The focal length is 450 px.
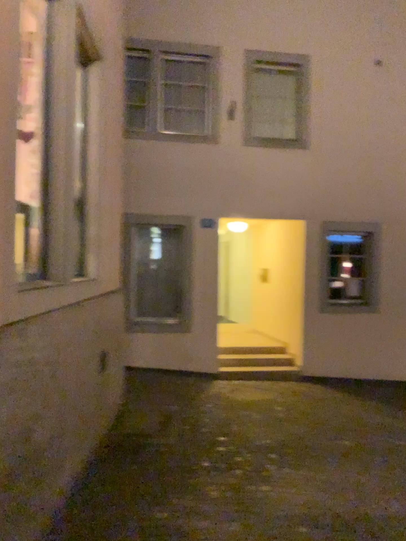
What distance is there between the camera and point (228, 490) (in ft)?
10.8

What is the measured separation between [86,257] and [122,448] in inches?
67.3

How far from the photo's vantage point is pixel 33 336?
2.37 meters

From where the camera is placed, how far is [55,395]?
2.69 metres

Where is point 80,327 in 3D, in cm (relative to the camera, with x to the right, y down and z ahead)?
(-94, 49, 350)

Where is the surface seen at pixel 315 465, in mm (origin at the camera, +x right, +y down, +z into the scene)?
(961, 1706, 3850)

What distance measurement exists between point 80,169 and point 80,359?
1.64 meters

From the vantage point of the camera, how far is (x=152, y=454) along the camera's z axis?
3904 mm

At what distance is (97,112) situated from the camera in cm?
443

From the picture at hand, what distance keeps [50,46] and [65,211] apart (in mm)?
1140

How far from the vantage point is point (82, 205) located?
393 centimetres

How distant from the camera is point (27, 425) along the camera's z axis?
7.31 feet

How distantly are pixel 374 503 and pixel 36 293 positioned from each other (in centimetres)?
276

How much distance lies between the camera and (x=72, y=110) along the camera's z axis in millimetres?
3453

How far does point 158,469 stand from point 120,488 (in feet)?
1.45

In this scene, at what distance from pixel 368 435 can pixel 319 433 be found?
0.54m

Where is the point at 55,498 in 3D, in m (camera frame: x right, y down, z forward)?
(-0.85, 1.36, 2.62)

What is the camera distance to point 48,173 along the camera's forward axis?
305cm
